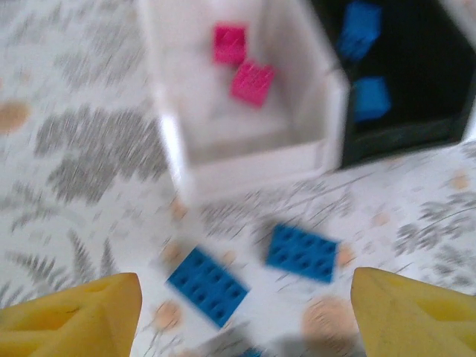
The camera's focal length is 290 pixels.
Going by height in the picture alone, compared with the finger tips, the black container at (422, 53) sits higher.
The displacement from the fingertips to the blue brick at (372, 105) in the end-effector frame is 10.9 centimeters right, 2.1 centimeters up and 17.6 centimeters forward.
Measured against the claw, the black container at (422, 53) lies right.
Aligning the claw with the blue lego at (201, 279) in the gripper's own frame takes 2.8 centimeters left and 7.3 centimeters down.
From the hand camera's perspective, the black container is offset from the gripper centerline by 6.1 centimeters up.
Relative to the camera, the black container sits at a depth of 25.5 centimeters.
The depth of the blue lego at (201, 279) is 19.4 centimeters.
